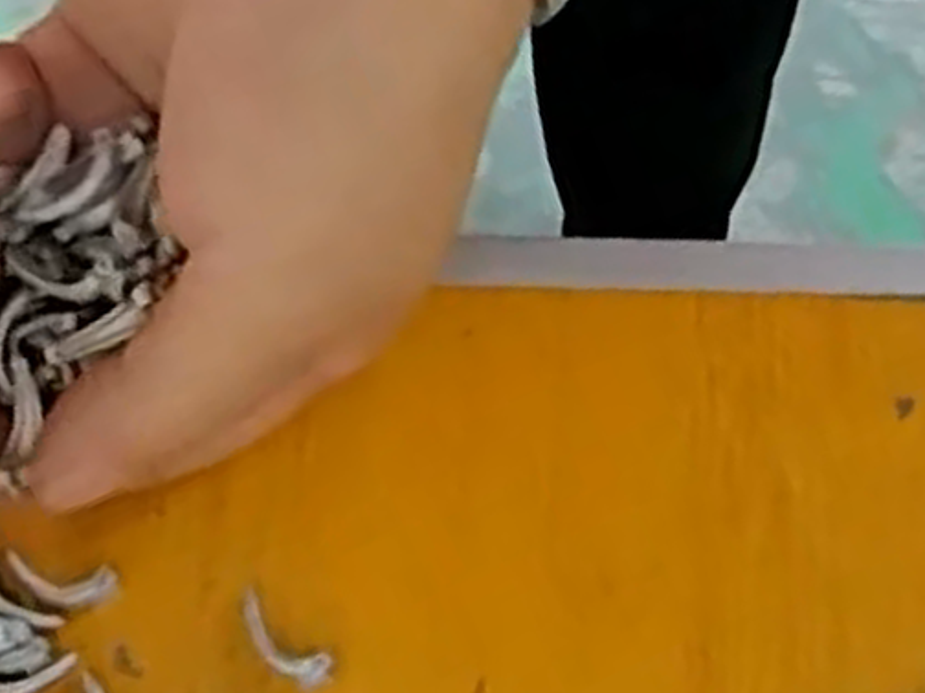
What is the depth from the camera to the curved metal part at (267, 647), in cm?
23.7
